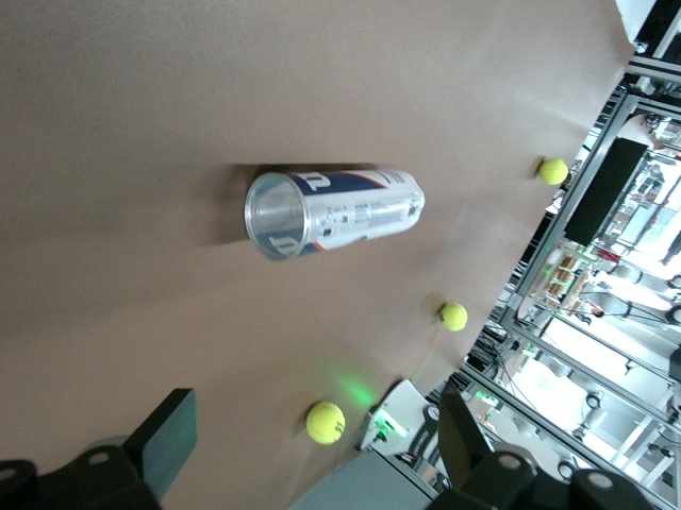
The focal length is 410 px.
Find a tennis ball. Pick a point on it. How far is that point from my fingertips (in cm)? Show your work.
Where the fingertips would meet: pixel (317, 415), depth ~ 16.4 cm
Tennis ball: pixel (325, 422), depth ~ 69.2 cm
Ahead = object depth - fingertip depth = 69.2 - 16.4 = 52.8 cm
Right of the fingertips ~ -2.1 cm
Down from the fingertips ~ 21.2 cm
Distance = sqrt(ahead**2 + right**2 + down**2) = sqrt(52.8**2 + (-2.1)**2 + 21.2**2) = 56.9 cm
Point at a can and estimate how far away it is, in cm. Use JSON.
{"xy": [299, 215], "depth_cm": 33.8}
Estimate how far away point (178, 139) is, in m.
0.290
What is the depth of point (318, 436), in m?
0.694
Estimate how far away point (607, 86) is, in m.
1.203
